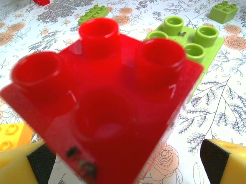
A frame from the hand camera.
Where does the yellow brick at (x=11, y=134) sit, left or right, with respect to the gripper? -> left
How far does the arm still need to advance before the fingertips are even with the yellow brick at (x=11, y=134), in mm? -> approximately 36 mm
